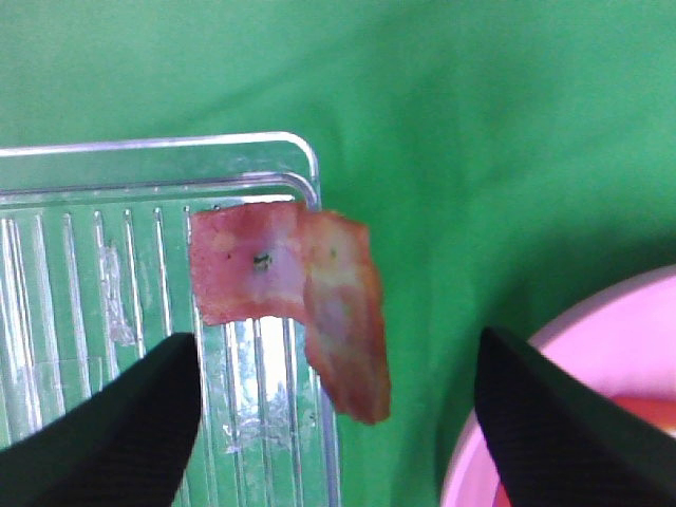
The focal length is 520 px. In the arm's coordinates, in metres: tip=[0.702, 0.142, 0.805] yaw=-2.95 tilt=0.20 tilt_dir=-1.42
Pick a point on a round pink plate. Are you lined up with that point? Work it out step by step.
Round pink plate: at (614, 340)
Going straight down, the gripper lands at: (335, 367)
Error right in the picture ≈ 0.101 m
Error up in the picture ≈ -0.015 m (measured parallel to the ground, though from here the point appears above the landing spot)
Picture right, in the arm's axes = (cos(yaw), sin(yaw)) = (cos(-2.95), sin(-2.95)) = (-0.982, -0.190)
Picture up, in the arm's axes = (-sin(yaw), cos(yaw)) = (0.190, -0.982)
Move = error right × picture right + error up × picture up = 0.101 × (-0.982, -0.190) + (-0.015) × (0.190, -0.982) = (-0.102, -0.004) m
Goal = tip + move = (0.702, 0.142) + (-0.102, -0.004) = (0.600, 0.138) m
Length of the move = √((-0.102)² + (-0.004)²) = 0.102 m
Lined up (within 0.02 m)? 0.102 ≥ 0.02, so no
